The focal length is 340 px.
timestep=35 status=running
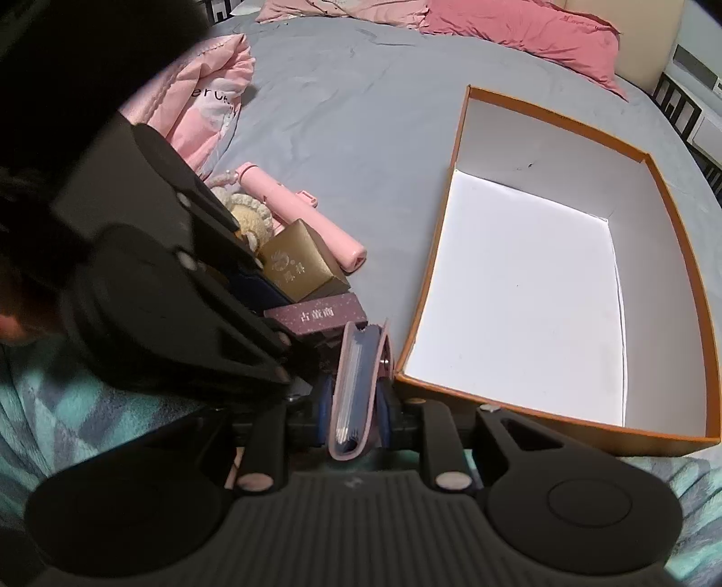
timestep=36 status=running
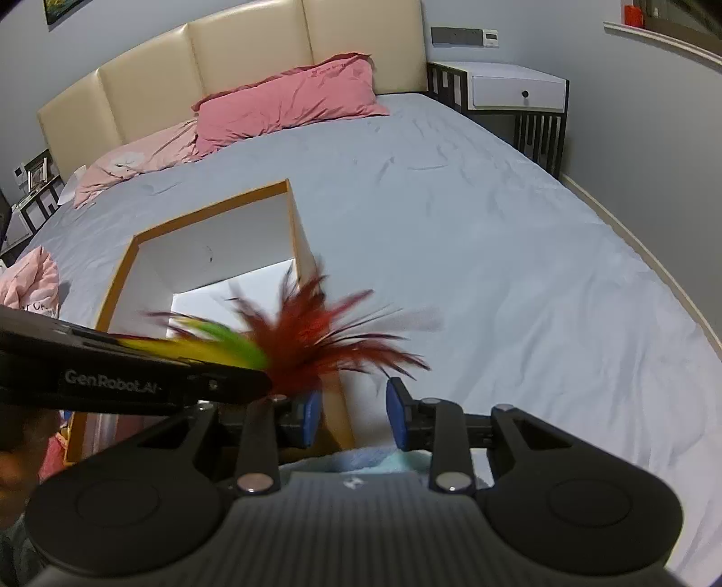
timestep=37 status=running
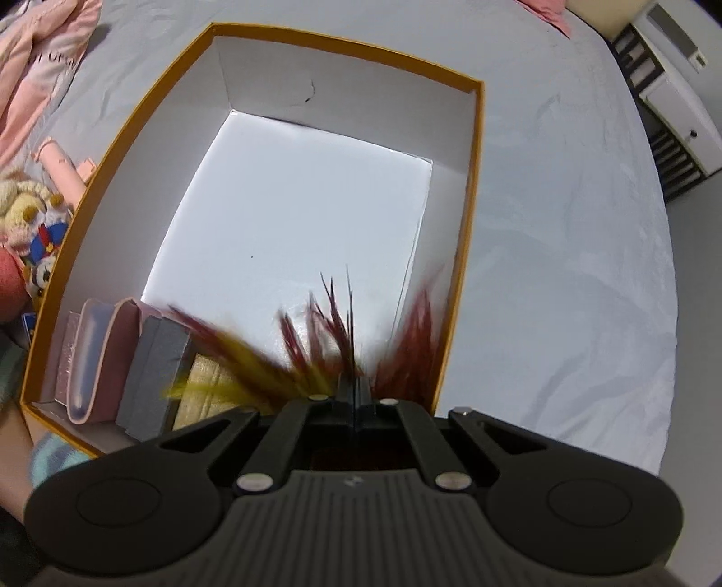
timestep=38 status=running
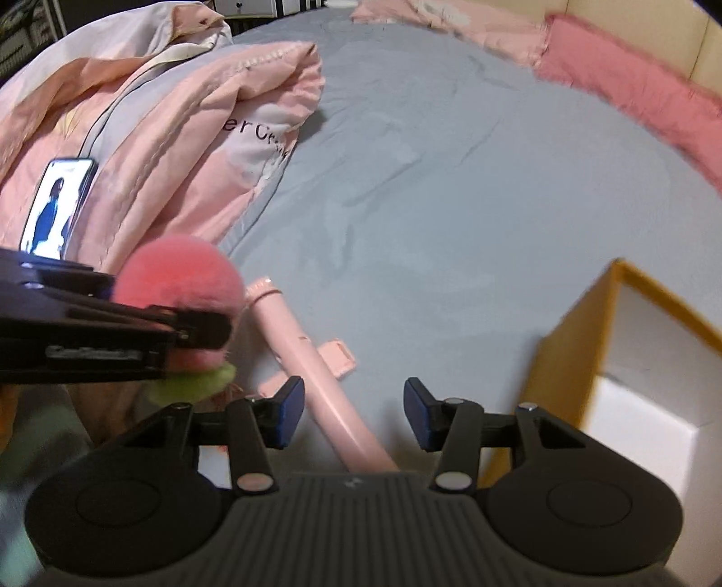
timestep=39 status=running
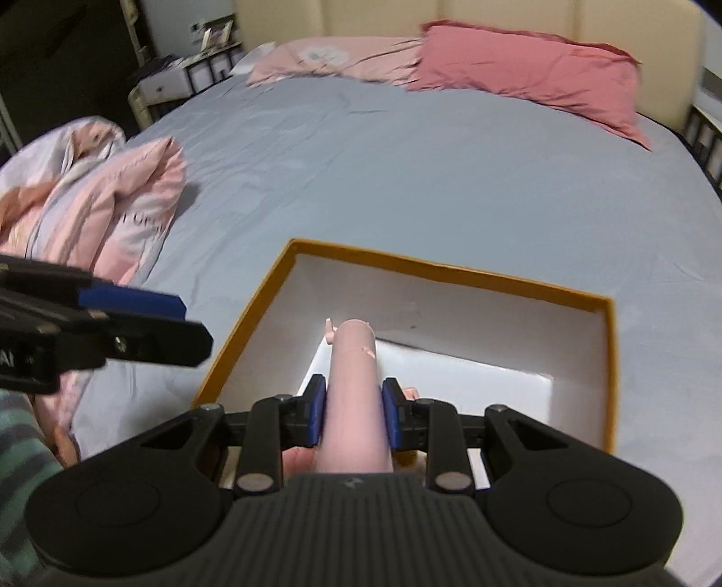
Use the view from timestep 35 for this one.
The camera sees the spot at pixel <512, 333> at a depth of 26 cm.
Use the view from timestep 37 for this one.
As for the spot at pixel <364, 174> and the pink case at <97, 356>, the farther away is the spot at pixel <364, 174>.
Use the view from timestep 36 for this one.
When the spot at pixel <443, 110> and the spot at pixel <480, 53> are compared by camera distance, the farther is the spot at pixel <480, 53>.
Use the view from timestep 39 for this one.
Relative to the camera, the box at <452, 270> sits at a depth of 19 cm.
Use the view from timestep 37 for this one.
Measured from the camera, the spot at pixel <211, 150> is 27 cm away.
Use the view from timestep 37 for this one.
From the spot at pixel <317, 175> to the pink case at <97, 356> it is 22 cm.
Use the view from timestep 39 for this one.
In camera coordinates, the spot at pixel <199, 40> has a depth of 126 cm.
